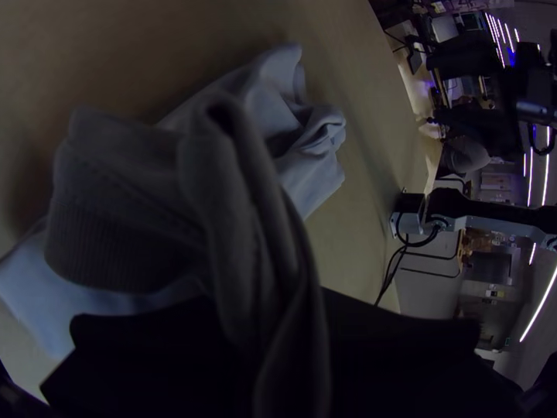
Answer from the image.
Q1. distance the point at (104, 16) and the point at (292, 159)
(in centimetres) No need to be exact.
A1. Approximately 21cm.

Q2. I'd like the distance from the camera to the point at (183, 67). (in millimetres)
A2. The camera is 207mm from the point at (183, 67).

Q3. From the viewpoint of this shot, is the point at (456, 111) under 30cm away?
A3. yes

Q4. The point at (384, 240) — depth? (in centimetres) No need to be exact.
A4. 49cm, roughly.

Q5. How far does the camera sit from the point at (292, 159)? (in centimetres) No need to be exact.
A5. Roughly 21cm.

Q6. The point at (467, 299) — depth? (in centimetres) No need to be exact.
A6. The depth is 455cm.

